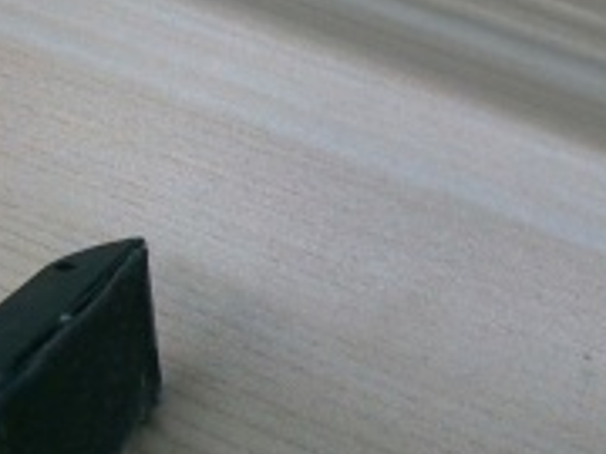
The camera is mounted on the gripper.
Operator: Can you tell how far point column 264, row 227 is from the camera in cm? No need to be exact.
Robot: Depth: 11 cm.
Operator: I need to know if point column 106, row 85 is closer than 30 cm to the camera.
Robot: Yes
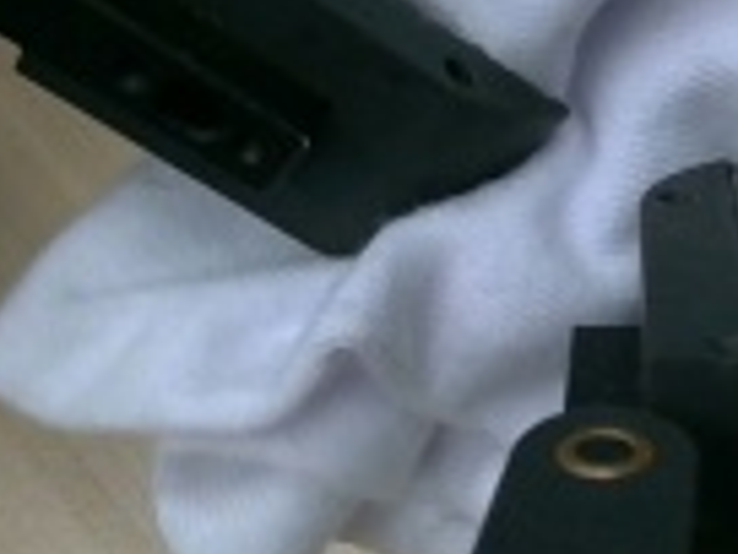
Operator: Can you tell how far point column 187, row 279 is from the camera in cm? No need to be exact.
Robot: Depth: 11 cm.
Operator: I need to know if point column 637, row 138 is closer than 17 cm to the camera.
Robot: Yes
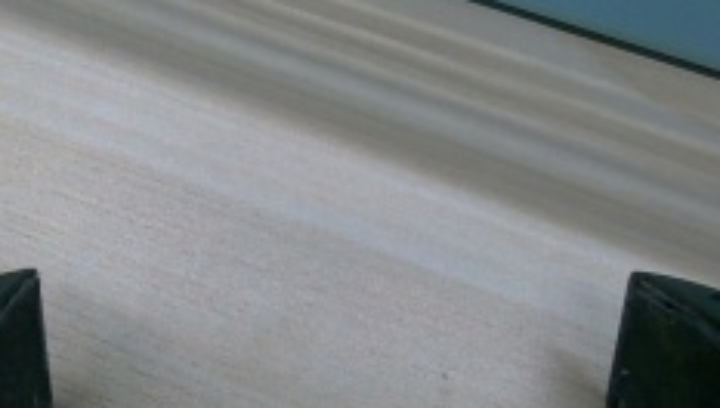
Operator: Can you tell how far point column 75, row 106 is from the camera in cm? No need to be exact.
Robot: Depth: 12 cm.
Operator: I need to know if point column 143, row 156 is closer than 8 cm to the camera.
Robot: No
